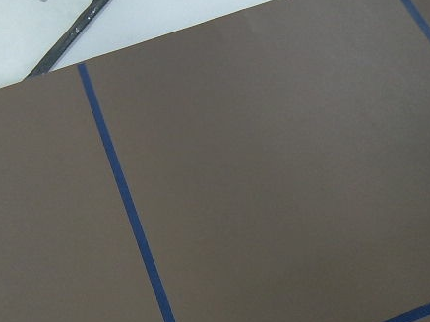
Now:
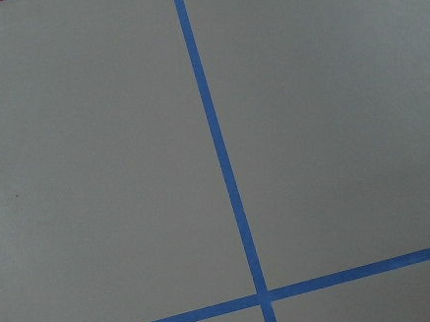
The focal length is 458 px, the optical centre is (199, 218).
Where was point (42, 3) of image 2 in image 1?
out of view
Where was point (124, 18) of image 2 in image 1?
[43, 126]
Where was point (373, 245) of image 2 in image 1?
out of view
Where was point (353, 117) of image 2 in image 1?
[268, 212]
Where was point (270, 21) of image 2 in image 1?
[184, 123]
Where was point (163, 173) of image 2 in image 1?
[91, 281]
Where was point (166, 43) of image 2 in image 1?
[86, 150]
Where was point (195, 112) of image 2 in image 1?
[118, 217]
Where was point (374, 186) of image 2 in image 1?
[292, 279]
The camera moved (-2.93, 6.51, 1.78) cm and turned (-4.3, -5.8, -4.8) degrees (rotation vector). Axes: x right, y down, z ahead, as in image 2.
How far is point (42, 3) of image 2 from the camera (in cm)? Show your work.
Match in image 1: out of view, so can't triangulate
Estimated depth ≈ 52.0 cm
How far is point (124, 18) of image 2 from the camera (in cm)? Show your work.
Match in image 1: (43, 126)
Lens distortion: small
With the camera's turn undone = (43, 126) rotated by (4.3, 5.8, 4.8) degrees = (100, 82)
Disparity in y = 82 − 18 = 64 px
Pixels from centre = 82 − 218 = -136 px
Depth = (focal length × move down − pixels from centre × move ahead) ÷ disparity = (458 × 6.51 − (-136) × 1.78) ÷ 64 = (2981.58 − (-242.08)) ÷ 64 = 3223.66 ÷ 64 = 50.4 cm
